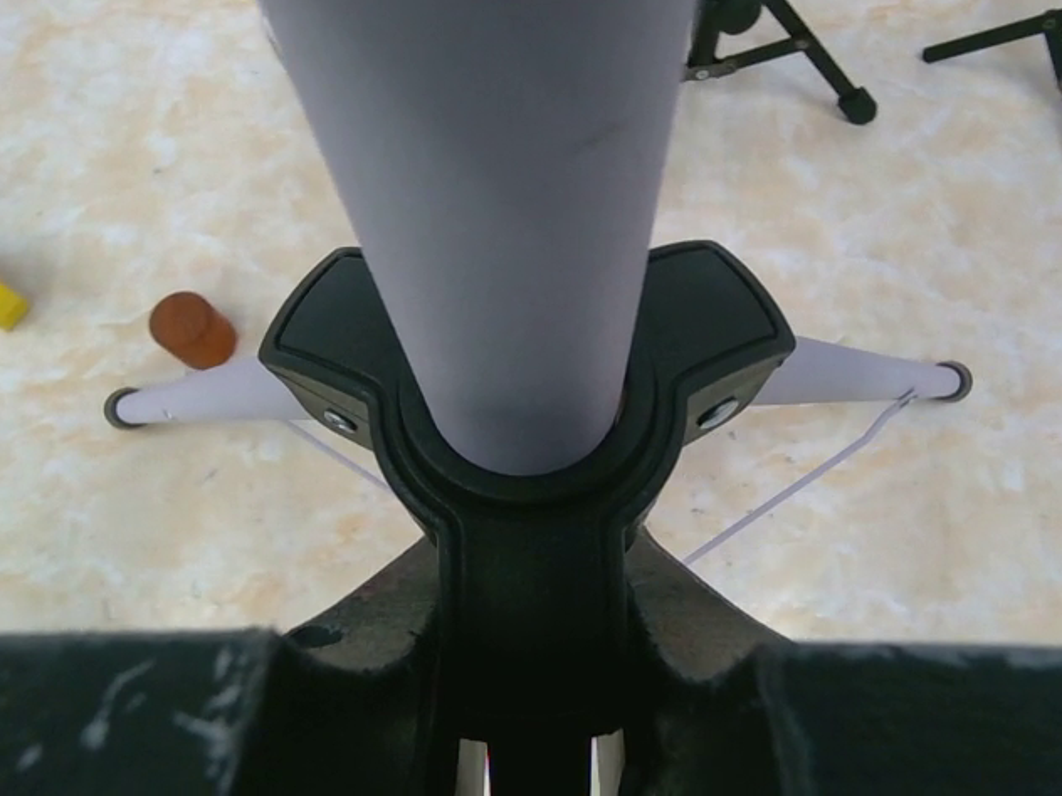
The real width of the brown cylinder seen at <190, 329> is roughly 2.8 centimeters.
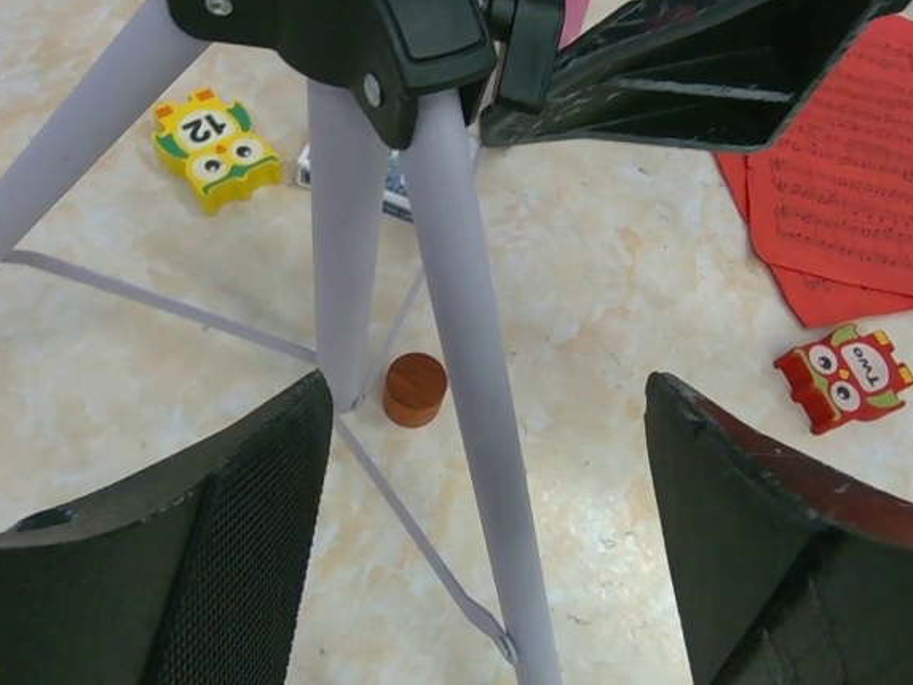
The real width of the yellow owl toy seen at <221, 157> is roughly 4.9 centimeters.
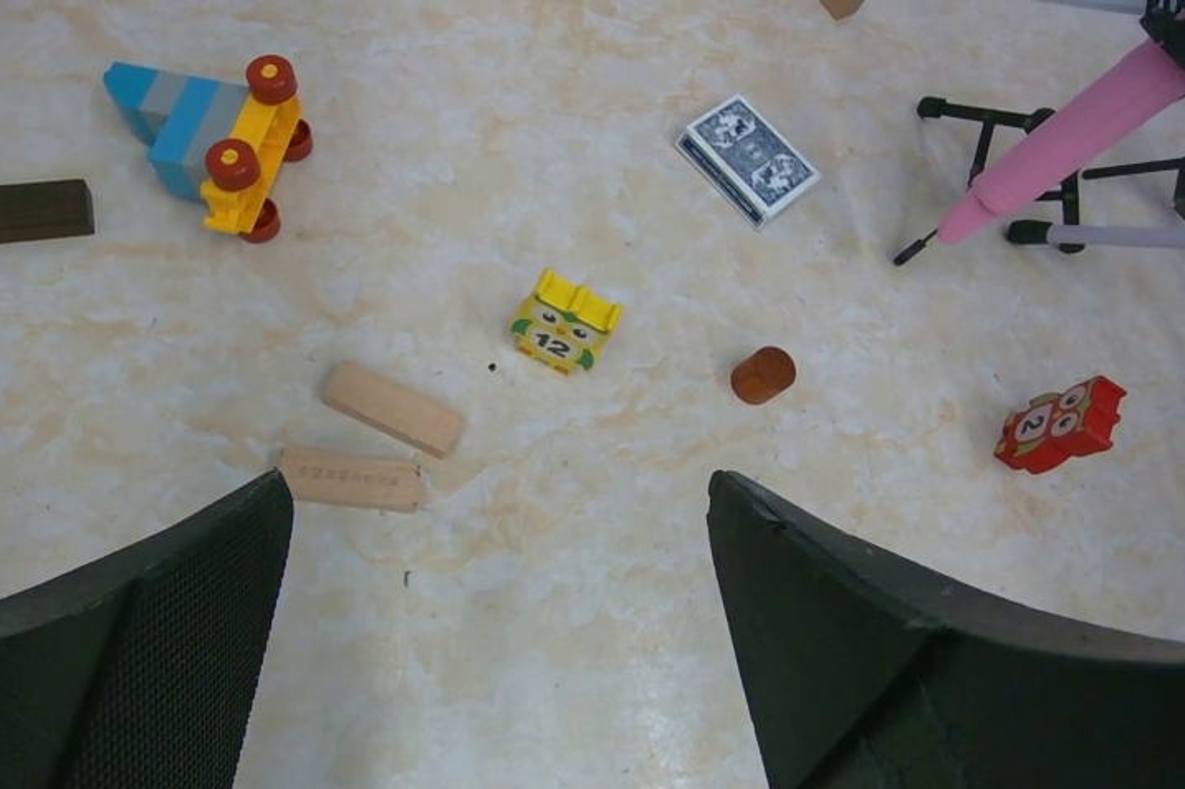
The real width of the owl toy seen at <563, 323> is roughly 5.0 centimeters.
